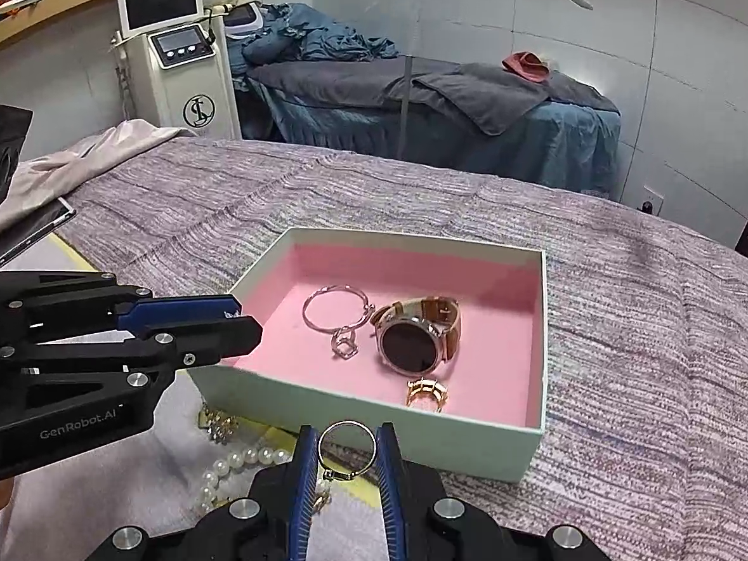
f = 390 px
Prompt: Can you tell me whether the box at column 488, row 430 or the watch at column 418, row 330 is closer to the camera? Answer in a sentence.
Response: From the camera's viewpoint, the closer of the box at column 488, row 430 and the watch at column 418, row 330 is the box.

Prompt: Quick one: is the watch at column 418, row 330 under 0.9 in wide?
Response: Nope.

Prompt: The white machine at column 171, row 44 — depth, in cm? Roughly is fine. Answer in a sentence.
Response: The depth of the white machine at column 171, row 44 is 103 cm.

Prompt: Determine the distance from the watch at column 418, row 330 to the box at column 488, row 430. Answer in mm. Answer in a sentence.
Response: As the crow flies, the watch at column 418, row 330 to the box at column 488, row 430 is 81 mm.

